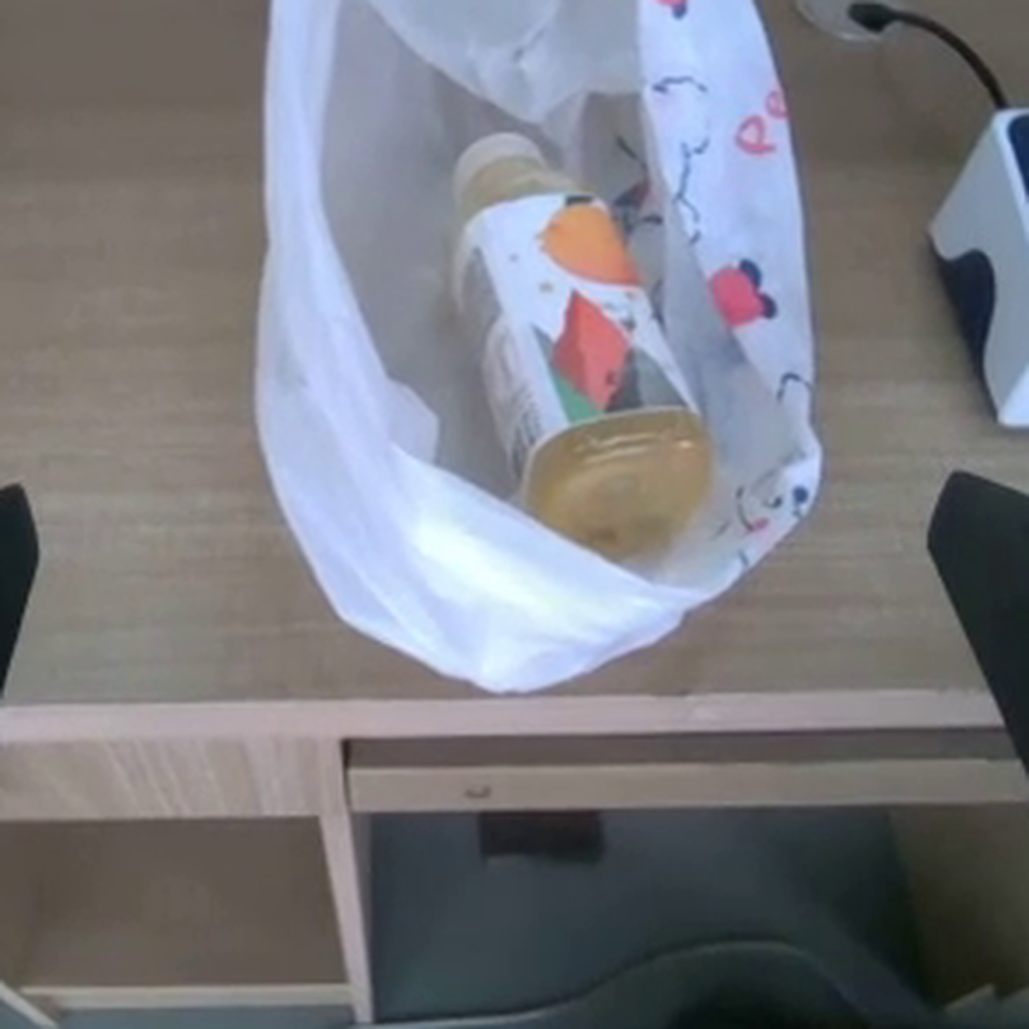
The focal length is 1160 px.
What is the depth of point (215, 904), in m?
0.951
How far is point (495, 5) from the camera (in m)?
0.512
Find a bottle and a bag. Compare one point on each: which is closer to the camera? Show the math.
Bottle: pixel (600, 425), depth: about 37.5 cm
Bag: pixel (561, 29), depth: about 51.1 cm
Depths: 37.5 < 51.1
Closer to the camera: bottle
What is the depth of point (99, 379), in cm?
47.0
